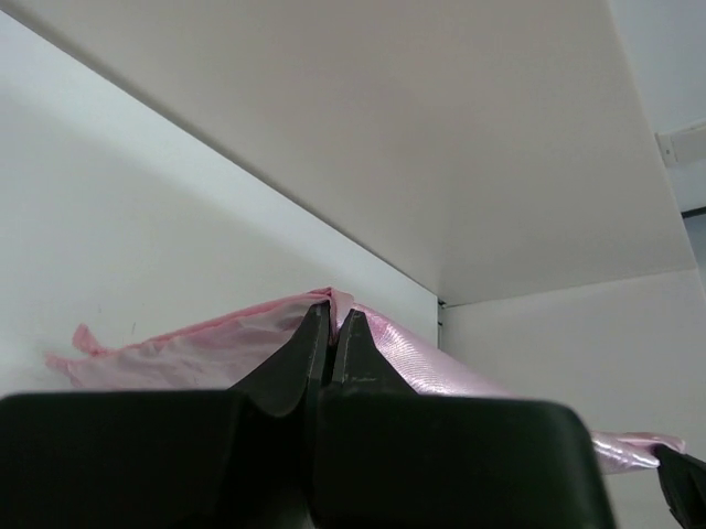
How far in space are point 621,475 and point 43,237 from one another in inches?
39.67

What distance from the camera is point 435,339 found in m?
1.096

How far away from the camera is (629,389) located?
0.850m

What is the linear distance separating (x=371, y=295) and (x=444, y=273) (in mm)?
205

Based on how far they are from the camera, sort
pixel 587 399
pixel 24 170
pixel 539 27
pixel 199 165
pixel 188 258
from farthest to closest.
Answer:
pixel 587 399
pixel 199 165
pixel 188 258
pixel 24 170
pixel 539 27

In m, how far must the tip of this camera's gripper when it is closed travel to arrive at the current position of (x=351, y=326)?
0.028

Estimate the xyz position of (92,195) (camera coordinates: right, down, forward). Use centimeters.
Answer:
(-32.9, -9.2, 54.1)

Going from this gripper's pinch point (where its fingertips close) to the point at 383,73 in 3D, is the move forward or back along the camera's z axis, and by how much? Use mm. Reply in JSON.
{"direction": "forward", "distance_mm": 386}

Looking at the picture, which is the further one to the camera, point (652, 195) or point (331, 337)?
point (652, 195)

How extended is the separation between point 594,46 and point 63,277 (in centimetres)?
65.4

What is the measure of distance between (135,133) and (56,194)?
0.146 m

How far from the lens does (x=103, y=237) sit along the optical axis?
1.768 ft

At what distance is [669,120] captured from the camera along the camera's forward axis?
74.5cm

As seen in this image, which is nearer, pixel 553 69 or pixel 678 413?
pixel 553 69

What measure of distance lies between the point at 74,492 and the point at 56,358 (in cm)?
53.6

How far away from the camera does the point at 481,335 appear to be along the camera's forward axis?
111.4 cm

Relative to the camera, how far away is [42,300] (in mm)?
475

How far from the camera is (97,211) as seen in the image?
0.541 m

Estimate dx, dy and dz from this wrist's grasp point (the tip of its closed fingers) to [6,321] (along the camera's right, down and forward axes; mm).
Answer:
(-356, 38, 298)

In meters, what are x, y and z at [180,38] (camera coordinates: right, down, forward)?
(-0.211, -0.282, 0.525)

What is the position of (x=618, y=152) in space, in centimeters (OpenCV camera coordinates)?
(37.5, -16.4, 60.8)

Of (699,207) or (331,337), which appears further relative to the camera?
(699,207)

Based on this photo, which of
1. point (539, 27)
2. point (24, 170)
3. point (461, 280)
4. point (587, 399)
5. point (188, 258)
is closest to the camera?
point (539, 27)

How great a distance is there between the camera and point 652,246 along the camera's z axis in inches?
31.97

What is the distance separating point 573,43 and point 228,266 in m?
0.536

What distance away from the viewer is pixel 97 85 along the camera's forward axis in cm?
58.1

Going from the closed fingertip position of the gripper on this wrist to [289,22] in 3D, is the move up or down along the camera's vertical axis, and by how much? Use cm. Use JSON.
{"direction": "up", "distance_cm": 29.7}
